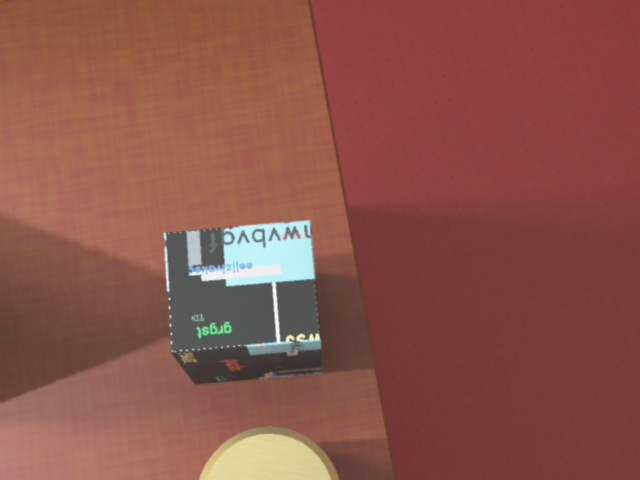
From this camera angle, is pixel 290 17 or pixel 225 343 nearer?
pixel 225 343

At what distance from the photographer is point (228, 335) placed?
0.64 metres

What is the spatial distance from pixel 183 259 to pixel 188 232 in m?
0.01

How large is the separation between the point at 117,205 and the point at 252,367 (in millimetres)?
149

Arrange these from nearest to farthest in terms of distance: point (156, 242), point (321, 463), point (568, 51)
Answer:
point (321, 463) → point (156, 242) → point (568, 51)

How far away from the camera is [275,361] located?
2.272 feet

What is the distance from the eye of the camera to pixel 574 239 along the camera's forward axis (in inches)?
62.19

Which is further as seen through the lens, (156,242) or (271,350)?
(156,242)

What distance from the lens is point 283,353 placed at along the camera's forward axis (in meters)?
0.67

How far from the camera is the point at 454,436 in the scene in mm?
1520

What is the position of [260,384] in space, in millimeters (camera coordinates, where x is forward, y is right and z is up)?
(754, -36, -87)

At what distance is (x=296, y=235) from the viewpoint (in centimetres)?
65.0

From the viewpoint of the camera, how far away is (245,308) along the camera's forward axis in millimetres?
641

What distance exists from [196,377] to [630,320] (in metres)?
0.95

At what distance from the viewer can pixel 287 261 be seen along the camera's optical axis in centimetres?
64.7

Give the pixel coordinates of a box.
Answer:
(243, 302)

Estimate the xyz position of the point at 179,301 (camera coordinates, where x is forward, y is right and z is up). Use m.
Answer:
(0.642, -0.072, -0.032)

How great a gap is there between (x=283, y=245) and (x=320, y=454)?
10.9cm
